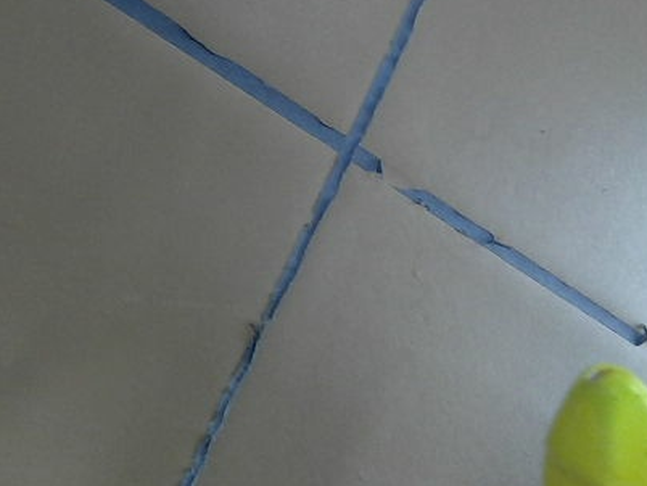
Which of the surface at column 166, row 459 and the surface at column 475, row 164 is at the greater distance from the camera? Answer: It's the surface at column 475, row 164.
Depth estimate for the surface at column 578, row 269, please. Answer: About 0.525 m from the camera.
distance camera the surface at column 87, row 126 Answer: The surface at column 87, row 126 sits about 0.334 m away.
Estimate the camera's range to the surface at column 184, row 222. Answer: Close to 0.365 m.
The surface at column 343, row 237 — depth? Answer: 0.417 m from the camera.
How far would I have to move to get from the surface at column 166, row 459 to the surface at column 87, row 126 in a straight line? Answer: Approximately 0.170 m.
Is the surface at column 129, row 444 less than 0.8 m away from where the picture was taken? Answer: yes
